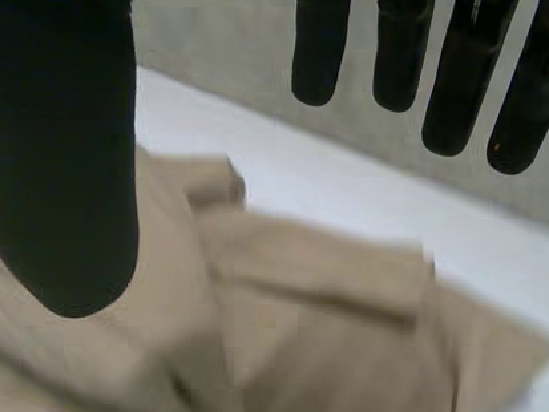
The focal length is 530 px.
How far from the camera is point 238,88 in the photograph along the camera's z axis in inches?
31.36

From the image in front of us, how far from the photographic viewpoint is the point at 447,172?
27.39 inches

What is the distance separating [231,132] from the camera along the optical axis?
0.708 meters

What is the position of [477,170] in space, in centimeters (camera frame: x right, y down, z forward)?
(26.8, -4.7, 67.7)

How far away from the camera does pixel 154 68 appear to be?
0.849 m

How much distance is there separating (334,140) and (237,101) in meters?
0.162

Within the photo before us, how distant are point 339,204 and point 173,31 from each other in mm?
413

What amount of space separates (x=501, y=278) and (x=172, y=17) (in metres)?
0.600

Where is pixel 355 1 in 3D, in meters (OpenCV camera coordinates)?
(0.106, -0.263, 0.685)

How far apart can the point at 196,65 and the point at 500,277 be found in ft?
1.774

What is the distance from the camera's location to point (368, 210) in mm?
591

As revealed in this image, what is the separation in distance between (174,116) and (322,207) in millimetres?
259

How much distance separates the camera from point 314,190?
0.605 metres

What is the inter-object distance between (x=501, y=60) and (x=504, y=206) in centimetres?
18.6

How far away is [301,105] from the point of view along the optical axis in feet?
2.508

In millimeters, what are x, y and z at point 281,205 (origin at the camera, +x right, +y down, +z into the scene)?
(8, 0, 556)

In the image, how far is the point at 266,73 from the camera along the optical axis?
770mm

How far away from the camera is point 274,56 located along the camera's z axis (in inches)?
29.80
